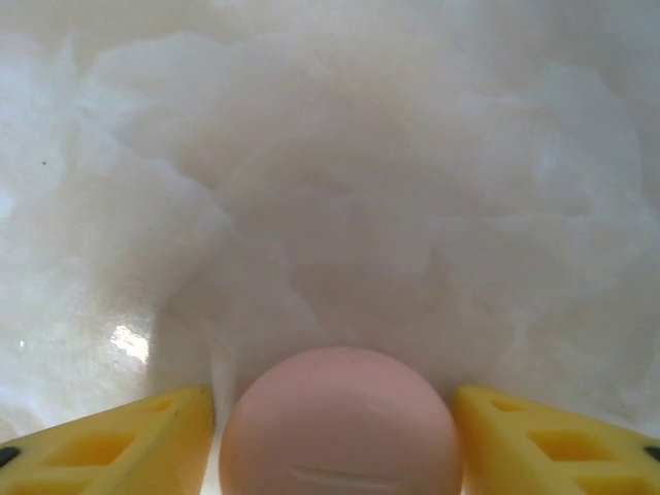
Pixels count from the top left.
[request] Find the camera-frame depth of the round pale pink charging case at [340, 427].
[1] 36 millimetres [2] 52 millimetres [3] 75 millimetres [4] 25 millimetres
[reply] 3
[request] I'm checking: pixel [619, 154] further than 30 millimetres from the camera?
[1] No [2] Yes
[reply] 2
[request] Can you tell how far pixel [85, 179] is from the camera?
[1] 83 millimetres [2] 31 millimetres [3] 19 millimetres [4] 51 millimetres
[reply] 1
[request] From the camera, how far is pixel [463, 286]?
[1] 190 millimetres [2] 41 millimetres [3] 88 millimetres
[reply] 3
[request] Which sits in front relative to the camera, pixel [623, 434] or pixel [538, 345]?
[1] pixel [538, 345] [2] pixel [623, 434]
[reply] 2
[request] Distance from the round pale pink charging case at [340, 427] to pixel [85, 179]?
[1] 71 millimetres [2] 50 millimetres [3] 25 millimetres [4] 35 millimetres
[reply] 1
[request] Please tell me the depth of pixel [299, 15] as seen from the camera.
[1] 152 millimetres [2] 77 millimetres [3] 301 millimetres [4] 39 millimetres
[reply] 2
